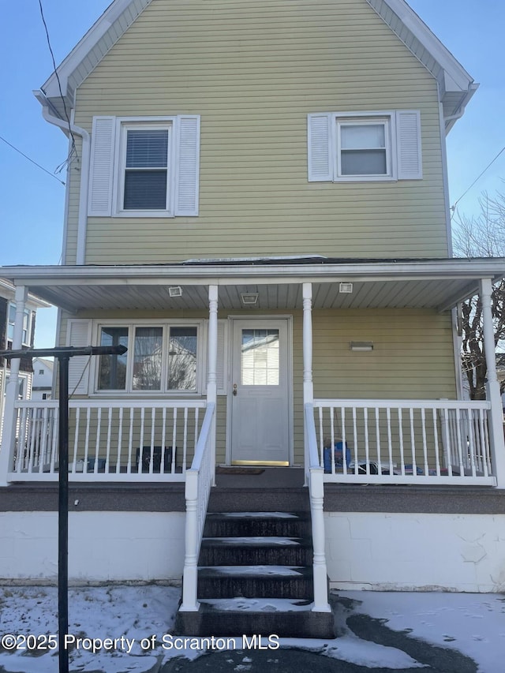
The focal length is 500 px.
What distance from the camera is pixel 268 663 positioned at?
3451mm

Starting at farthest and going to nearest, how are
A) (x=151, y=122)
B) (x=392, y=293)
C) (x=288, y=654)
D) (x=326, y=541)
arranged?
1. (x=151, y=122)
2. (x=392, y=293)
3. (x=326, y=541)
4. (x=288, y=654)

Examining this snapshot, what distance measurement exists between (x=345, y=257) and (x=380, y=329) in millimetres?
1110

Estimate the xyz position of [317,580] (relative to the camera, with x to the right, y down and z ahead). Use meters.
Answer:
(0.51, 1.93, 3.92)

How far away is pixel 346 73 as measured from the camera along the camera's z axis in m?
7.33

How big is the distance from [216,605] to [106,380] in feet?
12.5

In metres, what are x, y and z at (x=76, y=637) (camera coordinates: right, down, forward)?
(-1.37, 2.35, 3.87)

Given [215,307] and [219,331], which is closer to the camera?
[215,307]

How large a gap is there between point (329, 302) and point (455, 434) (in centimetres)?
234

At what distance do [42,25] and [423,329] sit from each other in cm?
703

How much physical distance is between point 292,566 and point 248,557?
39 centimetres

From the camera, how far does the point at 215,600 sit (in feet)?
13.5

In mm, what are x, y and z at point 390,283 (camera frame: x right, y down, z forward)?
(1594, -612, 5746)

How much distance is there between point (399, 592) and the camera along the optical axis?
4754mm

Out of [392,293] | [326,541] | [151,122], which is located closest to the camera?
[326,541]

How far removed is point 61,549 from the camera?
2742 mm

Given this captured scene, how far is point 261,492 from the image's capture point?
5.06 meters

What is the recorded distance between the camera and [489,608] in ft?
14.3

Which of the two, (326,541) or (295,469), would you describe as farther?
(295,469)

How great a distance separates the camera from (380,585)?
15.8 ft

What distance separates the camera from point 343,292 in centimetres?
577

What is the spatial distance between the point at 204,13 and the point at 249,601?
7.97 metres
